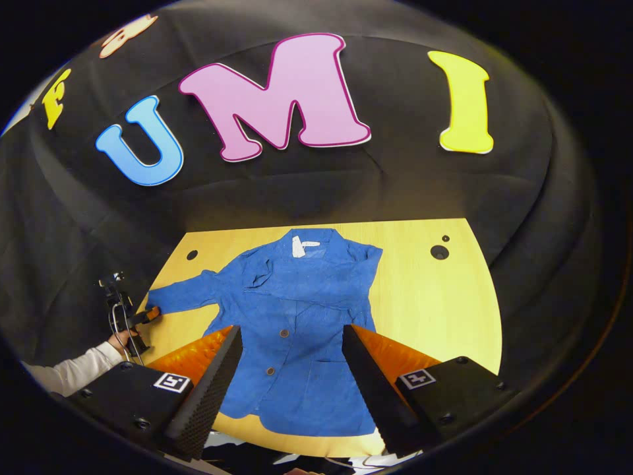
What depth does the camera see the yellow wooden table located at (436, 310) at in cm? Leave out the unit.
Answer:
40.1
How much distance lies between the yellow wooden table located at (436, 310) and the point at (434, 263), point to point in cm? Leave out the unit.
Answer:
15.0
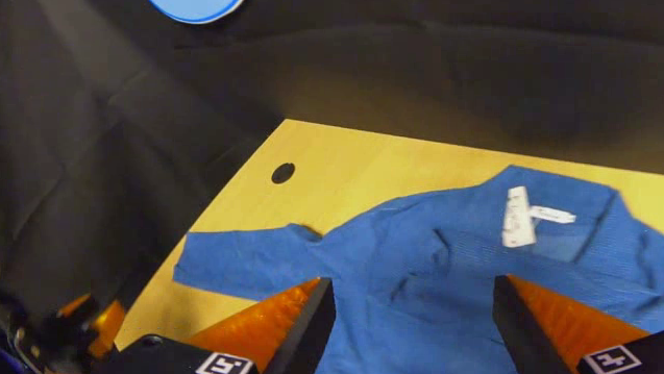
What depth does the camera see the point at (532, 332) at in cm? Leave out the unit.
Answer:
8.8
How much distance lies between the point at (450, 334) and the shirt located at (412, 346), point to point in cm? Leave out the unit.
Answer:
4.3
